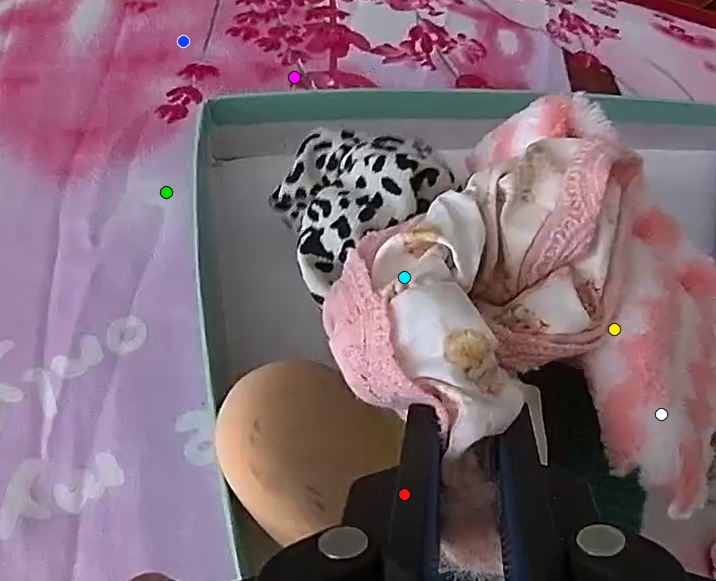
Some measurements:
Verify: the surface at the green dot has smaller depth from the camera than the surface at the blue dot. Yes.
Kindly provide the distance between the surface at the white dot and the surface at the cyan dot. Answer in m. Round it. 0.06 m.
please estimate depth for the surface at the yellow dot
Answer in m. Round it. 0.13 m.
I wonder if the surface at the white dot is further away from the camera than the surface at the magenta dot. No.
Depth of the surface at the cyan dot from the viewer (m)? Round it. 0.12 m.
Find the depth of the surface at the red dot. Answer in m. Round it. 0.09 m.
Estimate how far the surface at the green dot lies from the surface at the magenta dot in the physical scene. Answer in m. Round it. 0.07 m.
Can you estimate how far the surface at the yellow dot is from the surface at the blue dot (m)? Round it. 0.21 m.
